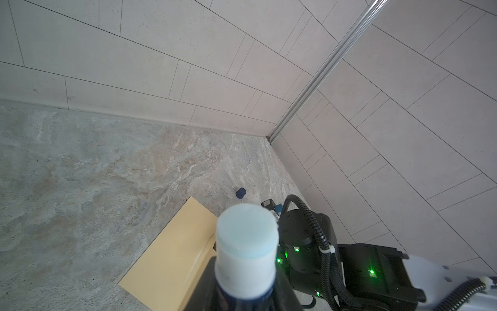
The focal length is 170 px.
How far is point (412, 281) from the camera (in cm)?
20.1
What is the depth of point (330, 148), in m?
0.73
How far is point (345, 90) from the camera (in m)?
0.68
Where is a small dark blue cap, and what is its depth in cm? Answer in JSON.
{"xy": [241, 192], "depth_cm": 54.5}
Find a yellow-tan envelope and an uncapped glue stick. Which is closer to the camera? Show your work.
Yellow-tan envelope: pixel (172, 250), depth ~ 36.9 cm
Uncapped glue stick: pixel (248, 242), depth ~ 6.9 cm
Comparison: 6.9 < 36.9
Closer to the camera: uncapped glue stick
